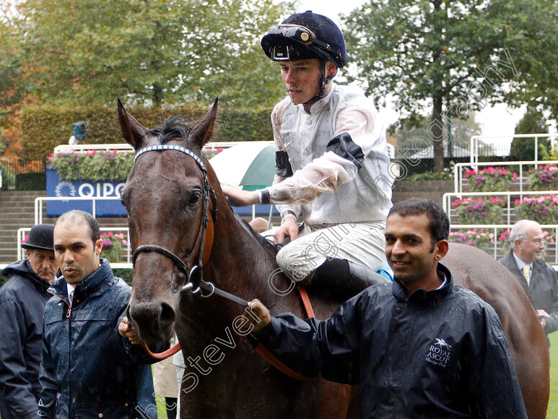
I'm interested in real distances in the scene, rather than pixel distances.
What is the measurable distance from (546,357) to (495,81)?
14.4 m

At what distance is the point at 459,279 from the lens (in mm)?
3529

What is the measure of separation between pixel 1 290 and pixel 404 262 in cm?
283

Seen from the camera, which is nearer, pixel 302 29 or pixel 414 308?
pixel 414 308

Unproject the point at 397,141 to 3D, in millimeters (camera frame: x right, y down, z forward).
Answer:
(5330, -3071, 28903)

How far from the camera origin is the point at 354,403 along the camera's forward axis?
285 centimetres

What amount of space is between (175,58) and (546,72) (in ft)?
37.7

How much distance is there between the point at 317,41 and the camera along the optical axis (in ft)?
9.66

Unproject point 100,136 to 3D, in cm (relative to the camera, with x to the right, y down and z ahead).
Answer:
(-626, -257, 2257)

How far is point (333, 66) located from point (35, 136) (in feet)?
71.9

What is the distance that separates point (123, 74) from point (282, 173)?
19655 mm

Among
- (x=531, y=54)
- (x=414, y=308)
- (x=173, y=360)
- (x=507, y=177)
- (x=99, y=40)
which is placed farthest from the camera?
(x=99, y=40)

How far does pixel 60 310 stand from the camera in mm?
2999

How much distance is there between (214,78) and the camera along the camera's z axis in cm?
2108

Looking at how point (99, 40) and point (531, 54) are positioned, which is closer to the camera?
point (531, 54)

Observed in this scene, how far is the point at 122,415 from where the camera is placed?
280 centimetres

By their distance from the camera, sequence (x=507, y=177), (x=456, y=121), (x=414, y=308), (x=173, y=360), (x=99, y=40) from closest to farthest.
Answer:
1. (x=414, y=308)
2. (x=173, y=360)
3. (x=507, y=177)
4. (x=99, y=40)
5. (x=456, y=121)

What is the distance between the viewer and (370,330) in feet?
7.39

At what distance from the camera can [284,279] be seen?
282 centimetres

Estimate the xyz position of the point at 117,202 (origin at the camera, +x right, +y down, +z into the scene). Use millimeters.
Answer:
(-4331, -184, 17206)

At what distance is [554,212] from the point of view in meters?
12.6

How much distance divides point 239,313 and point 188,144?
0.70m

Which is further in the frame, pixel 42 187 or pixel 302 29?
pixel 42 187
